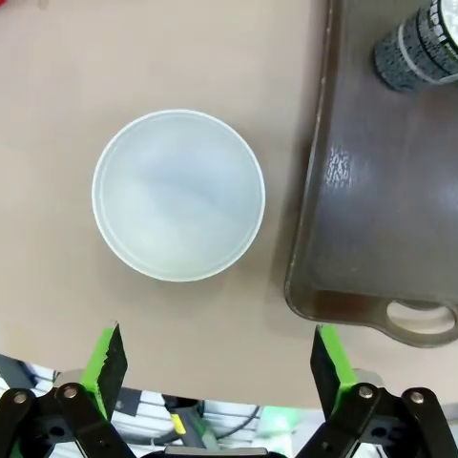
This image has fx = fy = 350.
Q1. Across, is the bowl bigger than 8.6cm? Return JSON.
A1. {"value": true}

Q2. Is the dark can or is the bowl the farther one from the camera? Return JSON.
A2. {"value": "bowl"}

